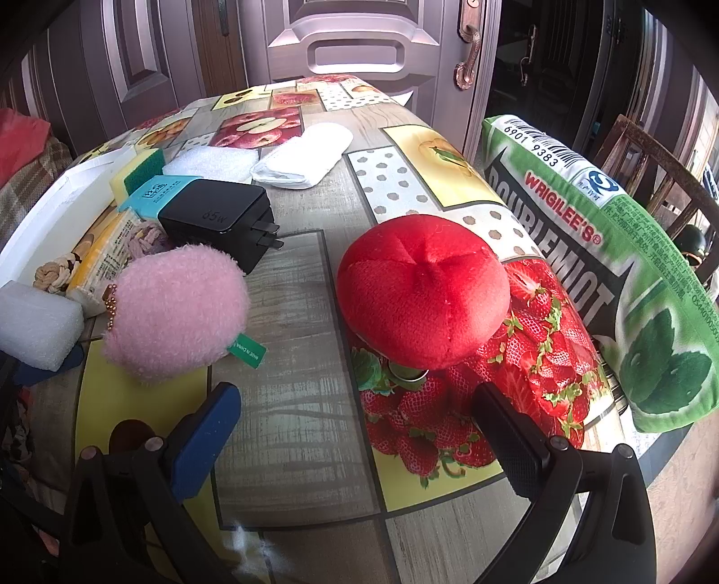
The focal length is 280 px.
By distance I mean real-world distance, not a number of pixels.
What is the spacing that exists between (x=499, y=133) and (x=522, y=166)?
93mm

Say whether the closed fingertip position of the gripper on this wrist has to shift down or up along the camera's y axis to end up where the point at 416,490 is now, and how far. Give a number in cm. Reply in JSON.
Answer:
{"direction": "down", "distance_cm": 3.5}

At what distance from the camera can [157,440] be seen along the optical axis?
6.4 cm

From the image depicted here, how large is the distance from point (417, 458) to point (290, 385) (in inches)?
2.46

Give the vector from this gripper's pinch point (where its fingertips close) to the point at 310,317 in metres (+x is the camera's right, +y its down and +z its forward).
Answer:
(-0.024, -0.030, 0.008)

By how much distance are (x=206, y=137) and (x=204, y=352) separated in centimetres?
34.7

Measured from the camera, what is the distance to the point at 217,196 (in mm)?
137

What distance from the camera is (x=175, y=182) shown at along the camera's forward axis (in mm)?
165

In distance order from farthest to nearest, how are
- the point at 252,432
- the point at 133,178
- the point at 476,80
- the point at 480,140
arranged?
1. the point at 480,140
2. the point at 476,80
3. the point at 133,178
4. the point at 252,432

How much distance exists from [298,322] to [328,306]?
17 millimetres

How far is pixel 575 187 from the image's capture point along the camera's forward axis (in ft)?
0.997

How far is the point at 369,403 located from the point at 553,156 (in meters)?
0.496

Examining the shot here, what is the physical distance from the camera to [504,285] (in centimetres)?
9.0

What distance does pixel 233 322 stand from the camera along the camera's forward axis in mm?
107

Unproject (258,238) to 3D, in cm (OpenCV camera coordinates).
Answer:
(-5.5, -3.7, 14.6)

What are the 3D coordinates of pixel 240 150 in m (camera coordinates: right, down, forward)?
(-0.105, -0.140, 0.208)

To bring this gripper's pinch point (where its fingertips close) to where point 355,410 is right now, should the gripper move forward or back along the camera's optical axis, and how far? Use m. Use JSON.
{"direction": "back", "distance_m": 0.020}

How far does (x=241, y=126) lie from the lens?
0.985ft

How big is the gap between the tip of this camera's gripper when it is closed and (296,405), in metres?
0.033

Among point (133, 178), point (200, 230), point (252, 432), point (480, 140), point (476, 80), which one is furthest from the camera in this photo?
point (480, 140)

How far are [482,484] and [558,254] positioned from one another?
420mm

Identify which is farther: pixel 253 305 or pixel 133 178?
pixel 133 178

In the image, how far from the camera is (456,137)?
850 mm

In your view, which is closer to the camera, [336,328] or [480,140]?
[336,328]

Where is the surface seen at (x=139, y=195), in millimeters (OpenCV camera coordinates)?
(-178, -89, 161)

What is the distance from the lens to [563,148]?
0.334 metres

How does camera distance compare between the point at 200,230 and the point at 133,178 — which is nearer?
the point at 200,230
